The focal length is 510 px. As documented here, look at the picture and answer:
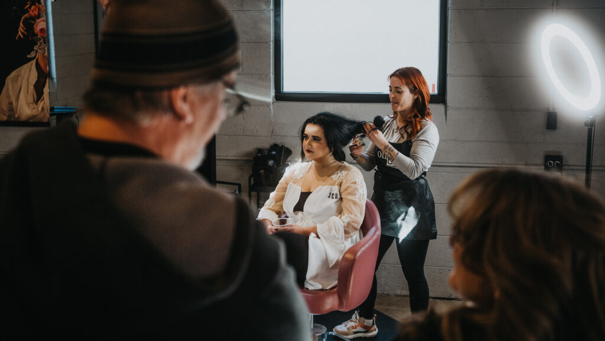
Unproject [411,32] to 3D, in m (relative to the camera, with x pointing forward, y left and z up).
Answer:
(3.46, -0.74, 0.93)

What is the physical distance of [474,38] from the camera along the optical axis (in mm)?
3318

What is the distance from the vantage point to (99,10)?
3.36 meters

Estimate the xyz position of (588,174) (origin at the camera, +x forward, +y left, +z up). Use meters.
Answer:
(2.85, -1.59, -0.02)

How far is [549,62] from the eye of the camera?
2961 millimetres

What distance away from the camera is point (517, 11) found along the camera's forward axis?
3262mm

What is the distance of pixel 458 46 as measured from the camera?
3.34 m

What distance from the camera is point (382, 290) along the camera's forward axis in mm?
3689

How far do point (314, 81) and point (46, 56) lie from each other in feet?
6.36

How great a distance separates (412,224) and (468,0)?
1557 mm

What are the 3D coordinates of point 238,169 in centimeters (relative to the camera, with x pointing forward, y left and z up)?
(366, 45, 1)

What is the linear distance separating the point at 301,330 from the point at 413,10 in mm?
3119

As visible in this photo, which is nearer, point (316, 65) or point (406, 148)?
point (406, 148)

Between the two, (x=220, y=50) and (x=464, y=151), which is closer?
(x=220, y=50)

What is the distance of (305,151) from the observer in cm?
272

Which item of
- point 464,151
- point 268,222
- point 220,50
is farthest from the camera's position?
point 464,151

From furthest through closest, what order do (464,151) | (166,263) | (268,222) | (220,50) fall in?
(464,151)
(268,222)
(220,50)
(166,263)

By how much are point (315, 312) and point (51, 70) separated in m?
2.56

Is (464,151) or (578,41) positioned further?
(464,151)

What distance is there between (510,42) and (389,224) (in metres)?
1.48

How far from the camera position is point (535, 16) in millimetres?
3262

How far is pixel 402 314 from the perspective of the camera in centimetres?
338

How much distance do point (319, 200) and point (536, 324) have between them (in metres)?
1.94
